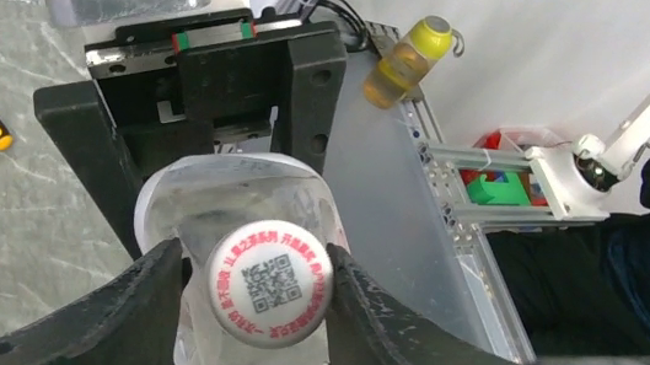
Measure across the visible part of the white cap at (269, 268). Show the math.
True size ≈ 2.9 cm
Edge pixels: (269, 220), (269, 347)
Size in pixels = 347 − 220 = 127 px
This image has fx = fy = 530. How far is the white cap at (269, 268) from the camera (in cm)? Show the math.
Depth = focal length × true size / size in pixels = 530 × 2.9 / 127 = 12.1 cm
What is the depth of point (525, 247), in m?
1.013
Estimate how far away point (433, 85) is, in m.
1.730
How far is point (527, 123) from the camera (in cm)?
217.5
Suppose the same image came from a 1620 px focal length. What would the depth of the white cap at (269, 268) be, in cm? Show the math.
Depth = focal length × true size / size in pixels = 1620 × 2.9 / 127 = 37.0 cm
